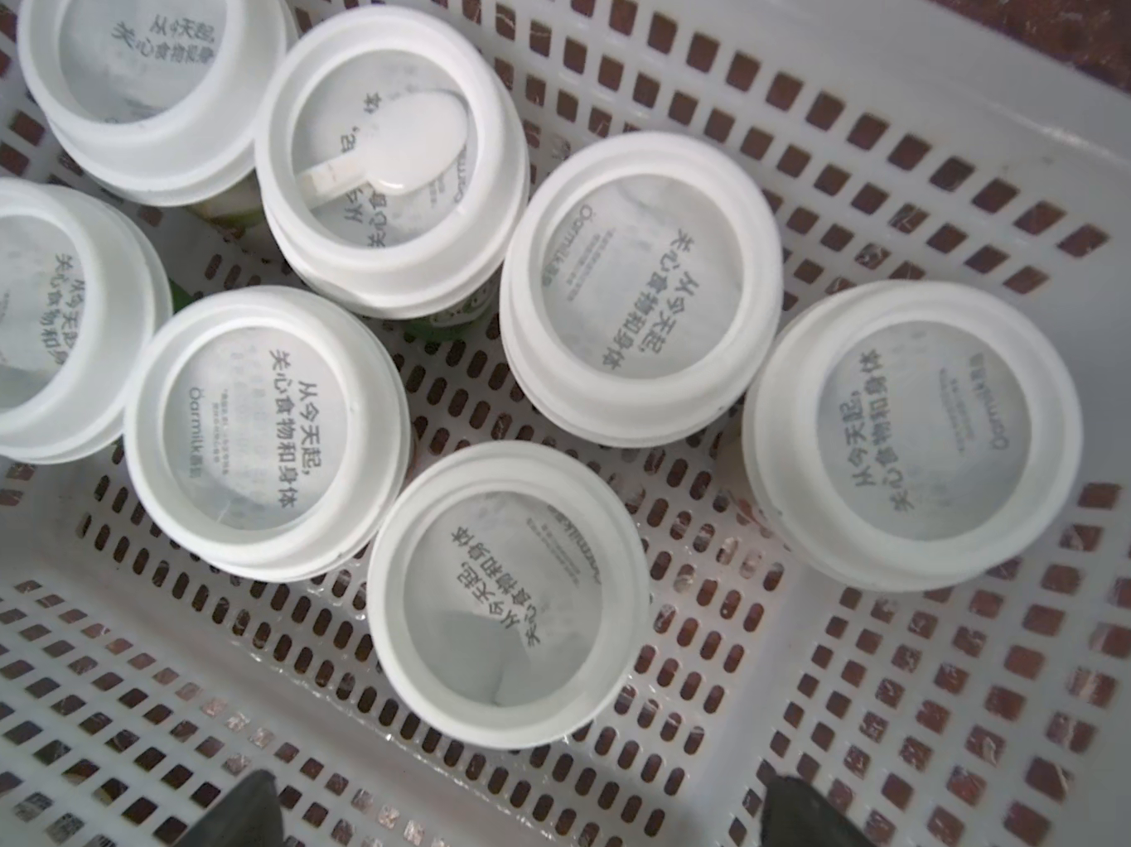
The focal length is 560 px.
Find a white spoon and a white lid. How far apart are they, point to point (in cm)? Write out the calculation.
White spoon: pixel (413, 136), depth ≈ 14.5 cm
White lid: pixel (507, 581), depth ≈ 14.2 cm
Difference across the image ≈ 11.0 cm
Depth difference = 14.5 − 14.2 = 0.3 cm
Straight-line distance = √(difference across the image² + depth difference²) = √(11.0² + 0.3²) = 11.0 cm
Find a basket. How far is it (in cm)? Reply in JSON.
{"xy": [15, 685], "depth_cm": 17.4}
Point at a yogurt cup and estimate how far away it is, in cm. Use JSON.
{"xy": [26, 301], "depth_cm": 15.3}
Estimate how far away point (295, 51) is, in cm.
13.9
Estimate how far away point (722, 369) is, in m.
0.13
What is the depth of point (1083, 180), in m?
0.12
